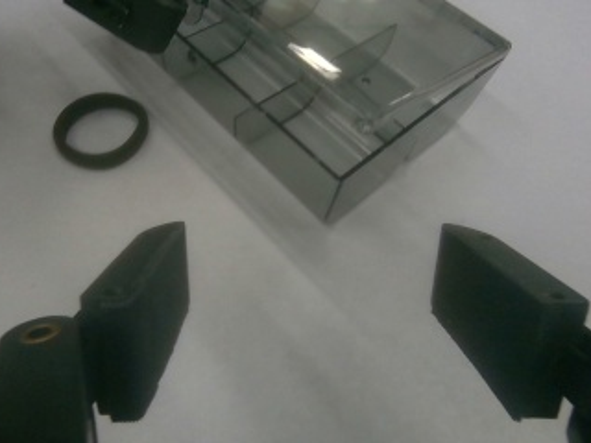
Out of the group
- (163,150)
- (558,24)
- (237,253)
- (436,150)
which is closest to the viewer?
(237,253)

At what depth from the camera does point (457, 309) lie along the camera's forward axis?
90 mm

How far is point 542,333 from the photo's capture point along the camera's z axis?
6.9 cm

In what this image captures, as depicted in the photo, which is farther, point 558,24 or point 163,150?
point 558,24

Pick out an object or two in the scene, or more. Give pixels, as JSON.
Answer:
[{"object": "box", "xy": [346, 102]}, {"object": "black ring", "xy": [100, 130]}]

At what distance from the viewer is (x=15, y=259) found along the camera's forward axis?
0.530 feet

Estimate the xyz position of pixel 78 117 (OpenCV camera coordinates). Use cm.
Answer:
(-11.2, -5.4, 20.0)

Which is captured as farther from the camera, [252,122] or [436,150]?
[436,150]

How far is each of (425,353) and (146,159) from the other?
0.16 m

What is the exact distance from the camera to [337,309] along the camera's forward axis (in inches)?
6.80

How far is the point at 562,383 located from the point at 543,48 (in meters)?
0.29

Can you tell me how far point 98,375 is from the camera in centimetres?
6.4

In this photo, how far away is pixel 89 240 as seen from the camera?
17.1 centimetres

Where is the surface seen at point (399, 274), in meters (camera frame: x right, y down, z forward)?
(0.047, 0.024, 0.185)

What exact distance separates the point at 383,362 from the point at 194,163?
127 millimetres

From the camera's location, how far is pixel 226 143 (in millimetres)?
208

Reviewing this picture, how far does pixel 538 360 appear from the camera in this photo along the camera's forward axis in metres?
0.07

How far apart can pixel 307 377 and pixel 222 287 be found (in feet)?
0.17
